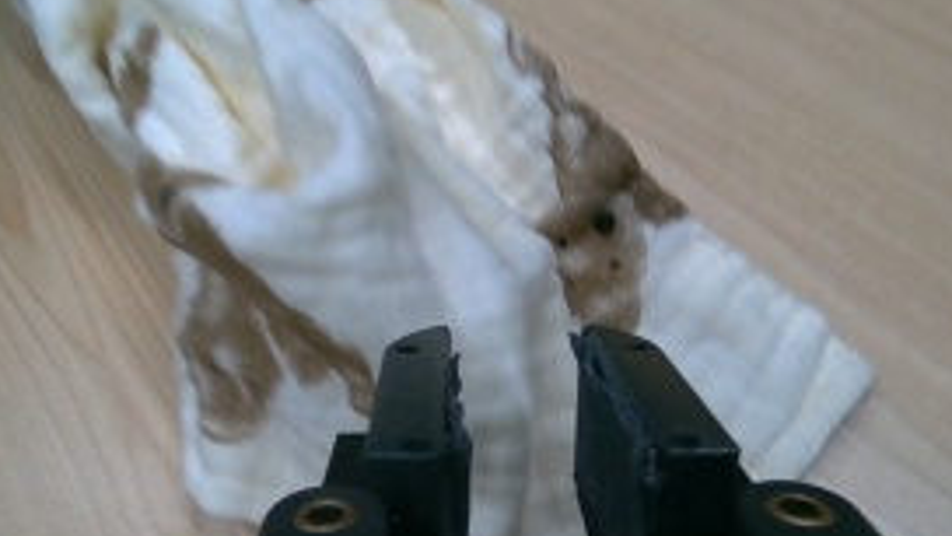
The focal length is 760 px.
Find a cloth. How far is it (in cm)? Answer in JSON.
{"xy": [246, 29], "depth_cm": 16.3}
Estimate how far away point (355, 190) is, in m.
0.132
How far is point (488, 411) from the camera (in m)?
0.132
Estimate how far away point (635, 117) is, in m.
0.199
